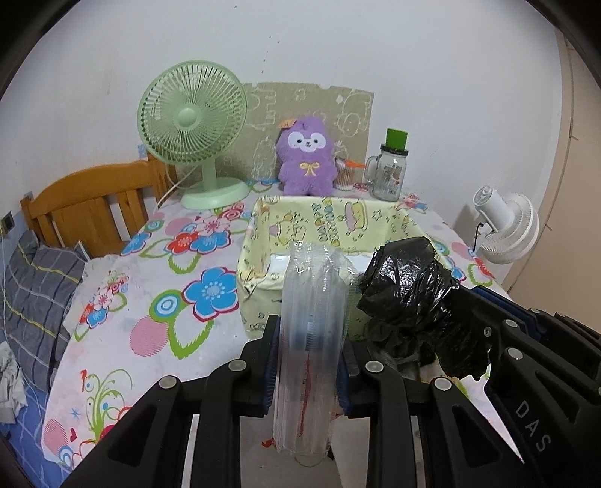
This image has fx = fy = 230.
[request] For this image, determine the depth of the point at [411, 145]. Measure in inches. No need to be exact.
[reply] about 23 in
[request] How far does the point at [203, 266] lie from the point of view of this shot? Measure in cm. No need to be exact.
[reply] about 32 cm
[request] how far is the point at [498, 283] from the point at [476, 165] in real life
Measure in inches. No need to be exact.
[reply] about 22 in
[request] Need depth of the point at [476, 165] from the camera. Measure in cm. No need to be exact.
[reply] about 62 cm
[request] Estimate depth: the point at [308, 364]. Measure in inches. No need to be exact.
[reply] about 3 in
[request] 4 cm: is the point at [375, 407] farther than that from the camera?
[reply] yep
